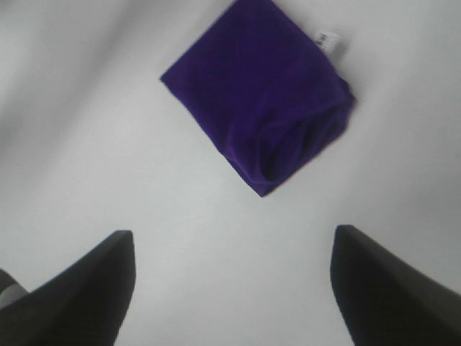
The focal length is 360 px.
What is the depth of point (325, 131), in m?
0.32
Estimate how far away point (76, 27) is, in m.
0.40
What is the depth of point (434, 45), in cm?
31.9
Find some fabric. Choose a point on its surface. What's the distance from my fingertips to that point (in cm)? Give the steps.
Where the fingertips would meet: at (231, 254), depth ≈ 12.0 cm
Fabric: at (268, 97), depth ≈ 33.9 cm
Forward = object depth − fingertip depth = 33.9 − 12.0 = 21.9 cm
Right of the fingertips ≈ 3.5 cm
Down from the fingertips ≈ -9.1 cm
Total distance = √(forward² + right² + down²) = √(21.9² + 3.5² + (-9.1)²) = 24.0 cm
